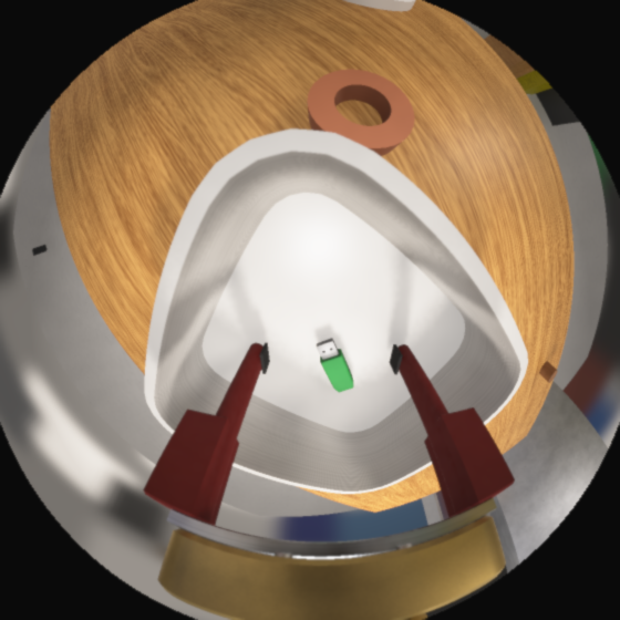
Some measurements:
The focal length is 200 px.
- the USB stick at pixel (334, 365) distance from lens: 14 centimetres.
- lens-to-bin at pixel (321, 297) distance: 13 centimetres.
- depth at pixel (349, 462): 15 centimetres.
